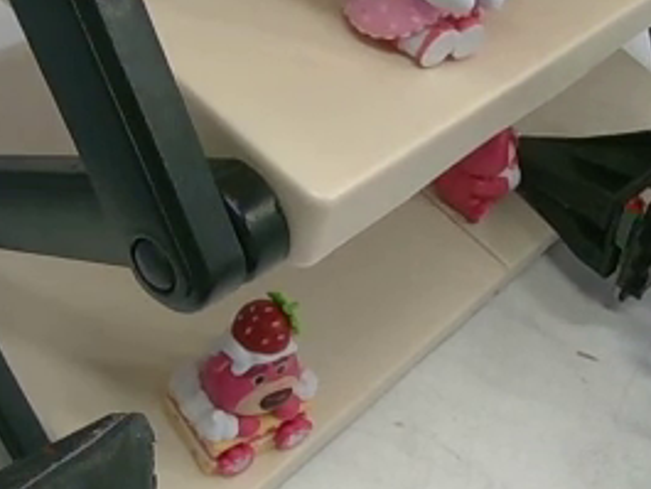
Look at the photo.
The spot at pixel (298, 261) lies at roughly 0.207 m from the camera.
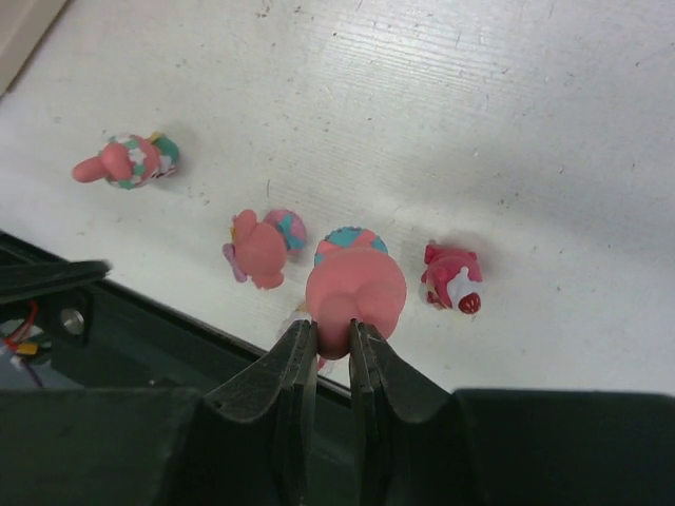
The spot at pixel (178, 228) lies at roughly 0.362 m from the camera.
